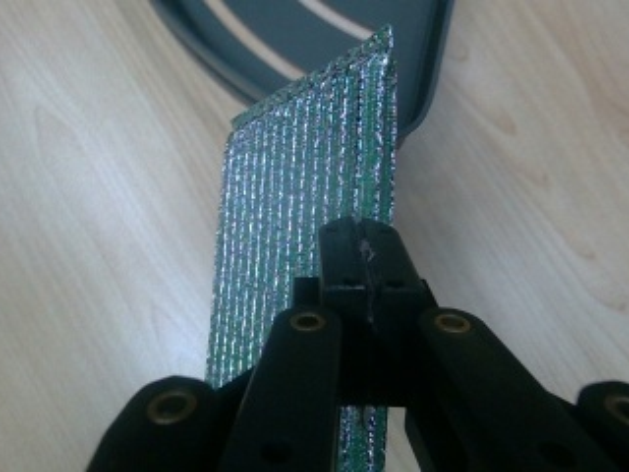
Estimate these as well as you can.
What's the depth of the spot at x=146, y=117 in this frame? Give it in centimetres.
23.6

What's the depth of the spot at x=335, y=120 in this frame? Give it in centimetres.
14.3

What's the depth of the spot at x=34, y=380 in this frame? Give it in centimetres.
22.7

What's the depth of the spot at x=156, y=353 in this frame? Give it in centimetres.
23.0

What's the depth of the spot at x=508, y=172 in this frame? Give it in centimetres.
24.3

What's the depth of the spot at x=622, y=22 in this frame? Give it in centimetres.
24.9

